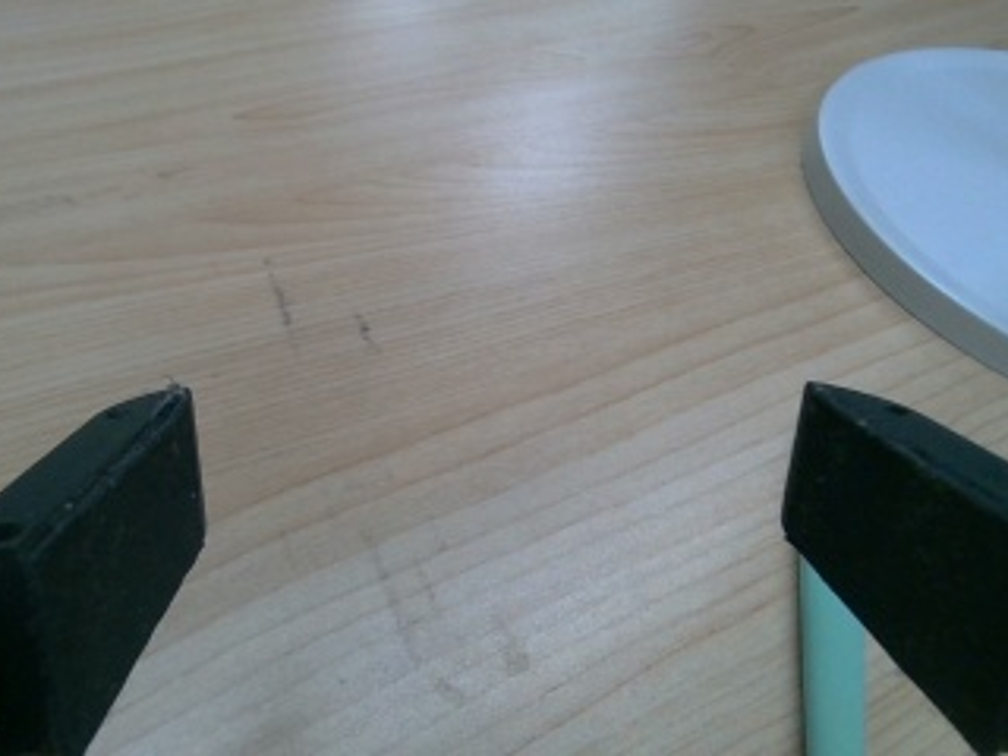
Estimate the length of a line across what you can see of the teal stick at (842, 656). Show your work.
Physical size ≈ 1.3 cm
Opposite edges: (804, 656), (864, 656)
Size in pixels = 864 − 804 = 60 px
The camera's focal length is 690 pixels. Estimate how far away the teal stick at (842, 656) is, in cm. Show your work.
Distance from the camera = focal length × physical size ÷ size in pixels = 690 × 1.3 ÷ 60 = 14.9 cm
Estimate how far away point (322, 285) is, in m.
0.213
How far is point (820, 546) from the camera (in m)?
0.088
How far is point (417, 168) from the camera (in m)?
0.251
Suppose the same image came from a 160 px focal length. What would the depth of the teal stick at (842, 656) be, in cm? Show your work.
Distance from the camera = focal length × physical size ÷ size in pixels = 160 × 1.3 ÷ 60 = 3.5 cm
